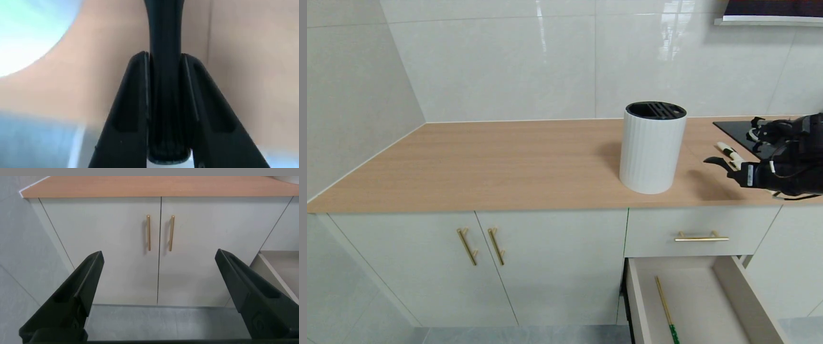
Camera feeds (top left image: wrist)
> Can you tell me whether the spot at pixel x=89, y=1 or the spot at pixel x=236, y=86 is closer to the camera? Use a full sentence.
When the spot at pixel x=89, y=1 and the spot at pixel x=236, y=86 are compared by distance to the camera, the closer is the spot at pixel x=236, y=86.
> please estimate depth for the spot at pixel x=138, y=31
No need to be exact. Use a full sentence.
Measured from the camera, the spot at pixel x=138, y=31 is 23 centimetres away.
> Find which of the spot at pixel x=291, y=107 and the spot at pixel x=3, y=109 lies farther from the camera. Use a full sentence.
Comparing how far the spot at pixel x=291, y=107 and the spot at pixel x=3, y=109 are from the camera, the farther is the spot at pixel x=3, y=109.
> I need to know: is the spot at pixel x=16, y=70 over 9 centimetres from the camera?
yes
